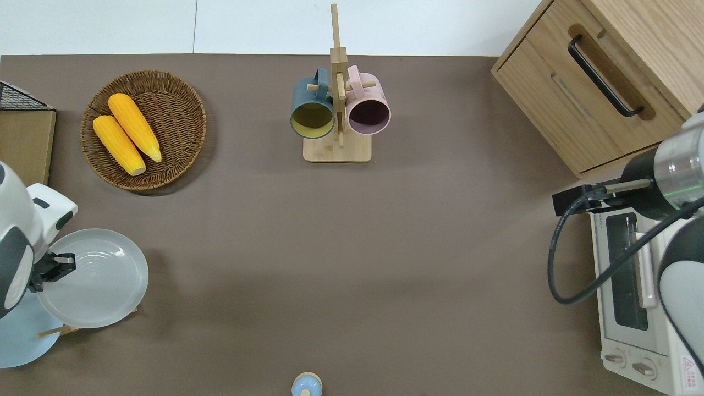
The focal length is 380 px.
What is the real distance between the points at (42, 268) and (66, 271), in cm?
6.6
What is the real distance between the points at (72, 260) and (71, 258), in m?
0.005
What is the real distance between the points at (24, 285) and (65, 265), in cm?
19.6
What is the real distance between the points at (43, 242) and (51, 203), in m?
0.057
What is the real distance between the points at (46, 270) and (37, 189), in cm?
13.6
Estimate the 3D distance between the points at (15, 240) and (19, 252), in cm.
1.3
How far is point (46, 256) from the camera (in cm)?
54.4
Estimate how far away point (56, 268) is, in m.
0.609
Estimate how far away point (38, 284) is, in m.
0.611
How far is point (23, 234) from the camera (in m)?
0.416
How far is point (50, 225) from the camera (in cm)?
50.6
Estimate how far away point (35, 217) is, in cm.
47.3
